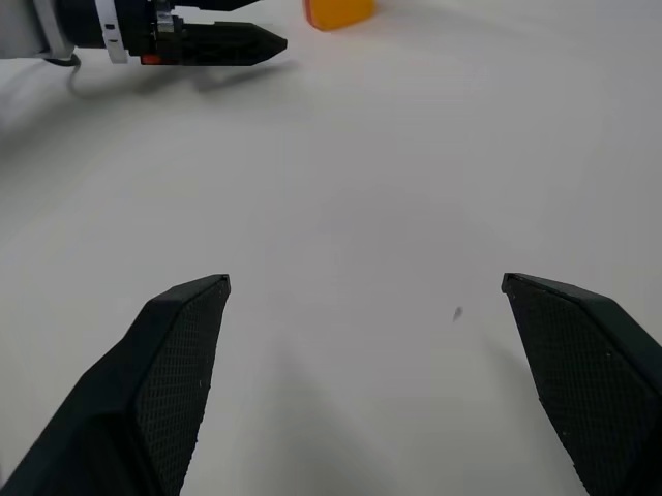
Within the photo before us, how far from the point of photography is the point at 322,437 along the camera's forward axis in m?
0.124

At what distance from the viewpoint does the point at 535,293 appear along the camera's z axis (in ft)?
0.290

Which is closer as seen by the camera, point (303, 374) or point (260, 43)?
point (303, 374)

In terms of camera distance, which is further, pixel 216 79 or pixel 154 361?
pixel 216 79

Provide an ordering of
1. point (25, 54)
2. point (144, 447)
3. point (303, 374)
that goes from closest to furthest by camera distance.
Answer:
point (144, 447)
point (303, 374)
point (25, 54)

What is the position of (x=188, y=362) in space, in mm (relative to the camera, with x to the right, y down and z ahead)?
(-25, 21, 75)

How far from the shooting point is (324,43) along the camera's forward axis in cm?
32.6

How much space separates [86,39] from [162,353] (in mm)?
283

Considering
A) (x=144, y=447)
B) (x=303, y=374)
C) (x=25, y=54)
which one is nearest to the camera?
(x=144, y=447)

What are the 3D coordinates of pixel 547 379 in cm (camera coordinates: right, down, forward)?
(4.6, 2.7, 8.4)

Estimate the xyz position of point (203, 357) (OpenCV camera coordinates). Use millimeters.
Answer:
(-25, 22, 84)

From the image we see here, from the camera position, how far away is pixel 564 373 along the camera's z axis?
3.06 inches

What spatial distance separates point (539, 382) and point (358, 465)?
0.189ft

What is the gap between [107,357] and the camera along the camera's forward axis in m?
0.064

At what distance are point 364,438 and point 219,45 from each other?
26.3 cm

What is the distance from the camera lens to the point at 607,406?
0.065 m

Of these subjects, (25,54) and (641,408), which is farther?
(25,54)

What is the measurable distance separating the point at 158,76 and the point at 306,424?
299mm

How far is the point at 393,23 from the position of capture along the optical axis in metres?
0.338

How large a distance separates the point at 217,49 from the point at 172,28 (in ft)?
0.101

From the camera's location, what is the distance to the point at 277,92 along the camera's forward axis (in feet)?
0.957

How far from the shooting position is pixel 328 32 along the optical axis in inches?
13.27
